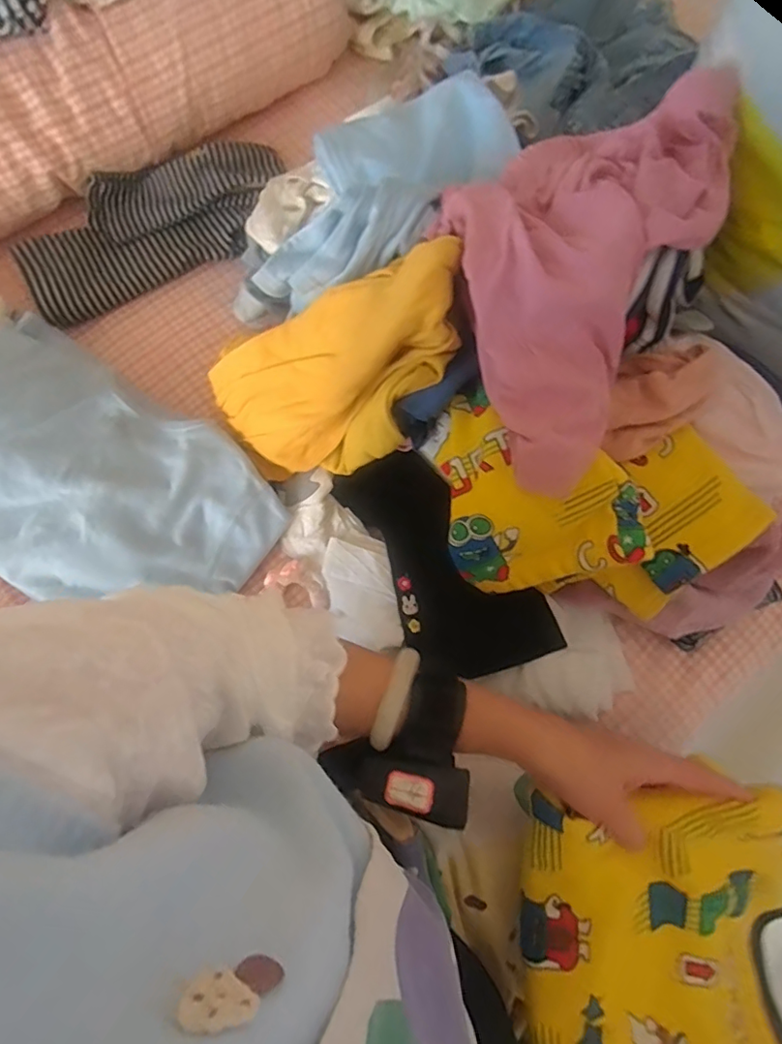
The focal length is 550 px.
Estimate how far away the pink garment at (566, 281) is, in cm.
41.1
